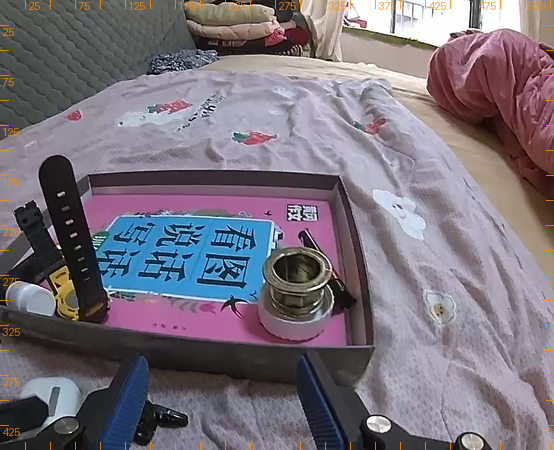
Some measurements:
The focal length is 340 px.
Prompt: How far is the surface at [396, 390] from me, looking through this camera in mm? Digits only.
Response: 175

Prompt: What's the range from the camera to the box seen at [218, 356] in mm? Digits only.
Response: 175

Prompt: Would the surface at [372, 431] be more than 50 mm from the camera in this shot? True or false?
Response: True

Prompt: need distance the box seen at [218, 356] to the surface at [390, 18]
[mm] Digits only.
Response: 3685

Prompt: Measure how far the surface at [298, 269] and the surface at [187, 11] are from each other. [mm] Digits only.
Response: 1958

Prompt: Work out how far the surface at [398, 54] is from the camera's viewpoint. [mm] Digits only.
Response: 2487

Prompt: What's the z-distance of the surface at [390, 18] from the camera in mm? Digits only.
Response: 2830

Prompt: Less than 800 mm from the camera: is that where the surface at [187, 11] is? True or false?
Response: False

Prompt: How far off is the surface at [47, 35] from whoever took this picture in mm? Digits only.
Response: 720

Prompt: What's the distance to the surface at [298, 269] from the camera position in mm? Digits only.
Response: 221

